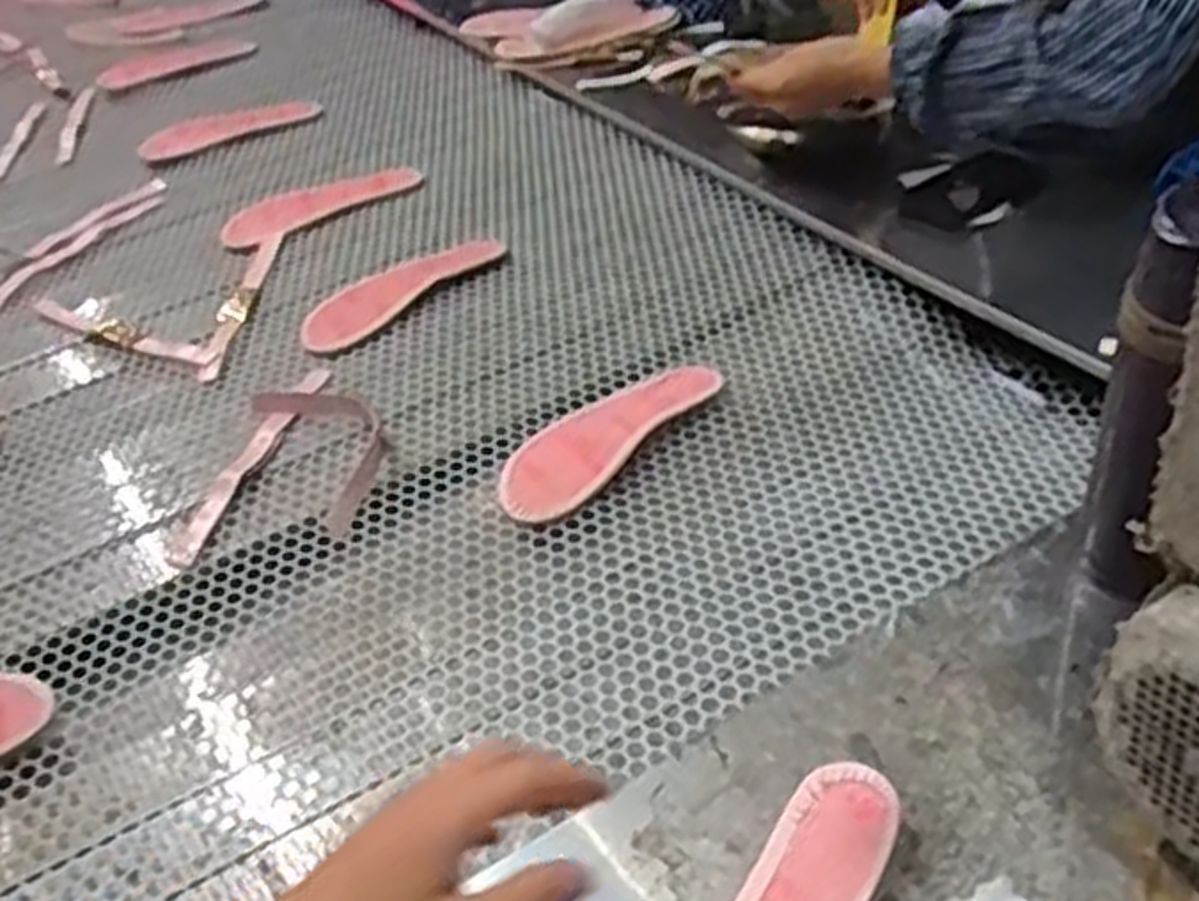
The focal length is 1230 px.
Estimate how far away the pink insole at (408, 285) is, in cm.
122.0
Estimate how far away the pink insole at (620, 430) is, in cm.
101.7
